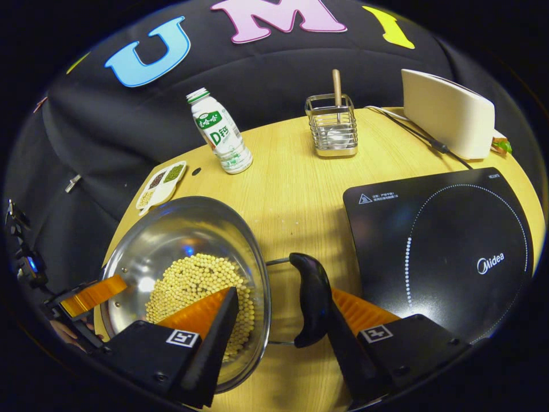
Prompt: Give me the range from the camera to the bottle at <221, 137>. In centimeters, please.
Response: 29.7

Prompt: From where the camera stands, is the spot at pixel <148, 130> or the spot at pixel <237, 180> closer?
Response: spot at pixel <237, 180>

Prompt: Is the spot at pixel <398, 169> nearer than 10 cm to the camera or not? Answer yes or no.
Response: no

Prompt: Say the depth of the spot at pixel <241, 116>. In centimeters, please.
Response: 56.4

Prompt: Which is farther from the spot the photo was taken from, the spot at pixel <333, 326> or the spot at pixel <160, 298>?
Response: spot at pixel <160, 298>

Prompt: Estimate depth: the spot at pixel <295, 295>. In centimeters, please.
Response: 17.4

